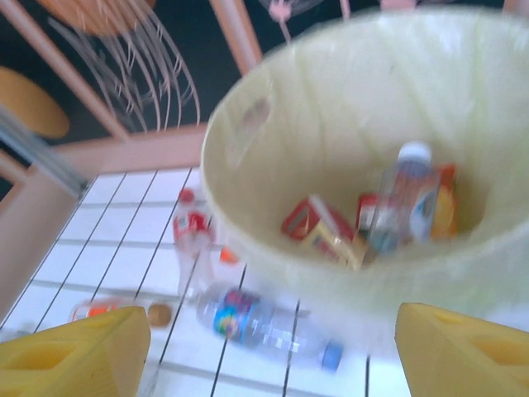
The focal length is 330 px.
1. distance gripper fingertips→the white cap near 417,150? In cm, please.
It measures 30.0cm.
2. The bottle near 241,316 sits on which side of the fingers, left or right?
For the bottle near 241,316, it's left.
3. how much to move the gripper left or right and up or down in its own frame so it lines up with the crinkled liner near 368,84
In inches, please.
The gripper should go 4.3in to the right and 1.1in up.
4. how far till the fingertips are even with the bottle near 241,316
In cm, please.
23.9cm.
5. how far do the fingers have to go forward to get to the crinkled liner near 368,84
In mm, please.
I'd say 304mm.
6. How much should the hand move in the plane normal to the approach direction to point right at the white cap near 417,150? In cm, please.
To line the gripper up with the white cap near 417,150 in its own frame, it should move 15.5cm to the right and 3.0cm down.
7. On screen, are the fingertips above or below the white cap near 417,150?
In the picture, the fingertips are below the white cap near 417,150.
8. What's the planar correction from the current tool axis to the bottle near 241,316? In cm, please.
The in-plane displacement from the gripper axis to the bottle near 241,316 amounts to 3.2cm to the left and 24.3cm down.
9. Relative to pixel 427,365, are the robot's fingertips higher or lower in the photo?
In the photo, the robot's fingertips appear higher than pixel 427,365.
